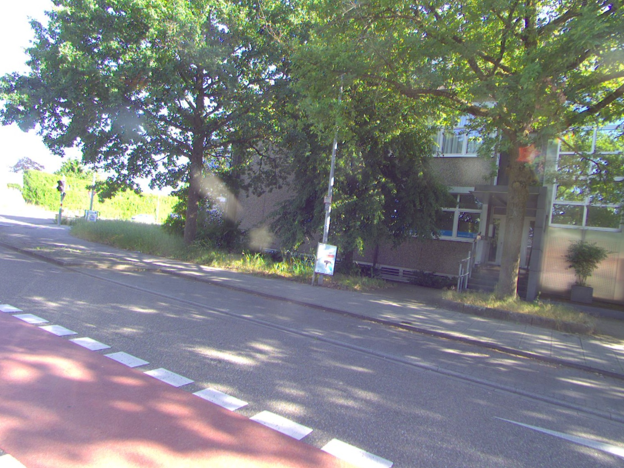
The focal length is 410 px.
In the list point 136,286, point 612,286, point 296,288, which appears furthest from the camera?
point 612,286

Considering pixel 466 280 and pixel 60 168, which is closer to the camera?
pixel 466 280

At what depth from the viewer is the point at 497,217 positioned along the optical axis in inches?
732

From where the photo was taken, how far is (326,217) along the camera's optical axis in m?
12.4

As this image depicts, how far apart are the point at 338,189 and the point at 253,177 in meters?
12.1

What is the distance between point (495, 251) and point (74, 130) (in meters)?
17.9

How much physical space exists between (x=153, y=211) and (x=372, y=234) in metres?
72.8

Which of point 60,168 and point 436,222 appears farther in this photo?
point 60,168

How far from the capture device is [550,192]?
16787 mm

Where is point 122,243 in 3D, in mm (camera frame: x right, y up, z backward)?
(-7766, -371, -16627)

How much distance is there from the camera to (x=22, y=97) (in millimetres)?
11969

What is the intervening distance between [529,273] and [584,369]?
9.80 meters

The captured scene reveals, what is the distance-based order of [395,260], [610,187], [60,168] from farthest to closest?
[60,168]
[395,260]
[610,187]

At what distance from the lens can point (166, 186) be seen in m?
20.9

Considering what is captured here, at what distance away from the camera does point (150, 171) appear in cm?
1962

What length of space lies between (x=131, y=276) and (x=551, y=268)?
15.8m

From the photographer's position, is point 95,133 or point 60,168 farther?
point 60,168

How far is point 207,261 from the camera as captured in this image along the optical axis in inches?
571

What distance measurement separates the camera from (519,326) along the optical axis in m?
9.13

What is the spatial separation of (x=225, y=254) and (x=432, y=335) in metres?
9.79

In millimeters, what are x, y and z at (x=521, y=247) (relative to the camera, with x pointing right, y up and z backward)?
(5348, -332, -10451)

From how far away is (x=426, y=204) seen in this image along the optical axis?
579 inches

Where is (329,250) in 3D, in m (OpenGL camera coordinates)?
(0.54, -0.49, -12.28)
